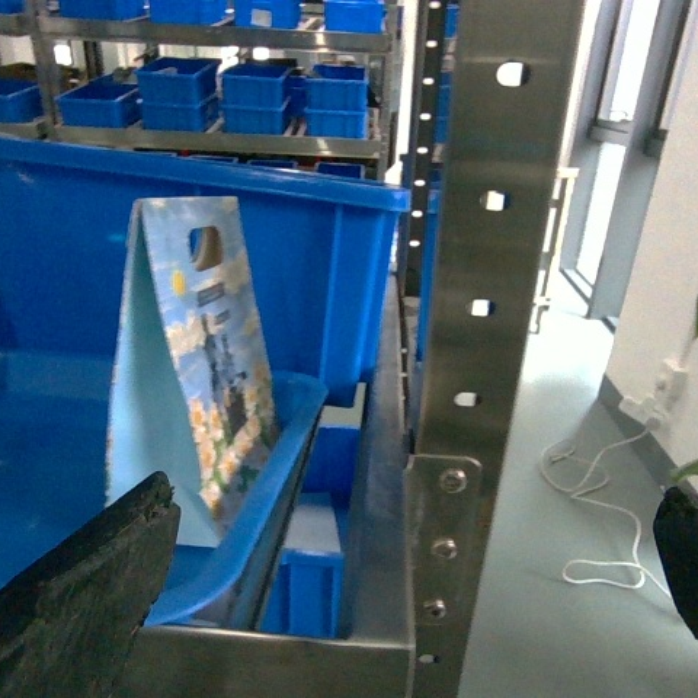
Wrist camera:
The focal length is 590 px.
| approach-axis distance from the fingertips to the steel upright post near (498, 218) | 17.8 cm. |
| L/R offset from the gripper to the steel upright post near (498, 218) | Right 4.6 cm. |
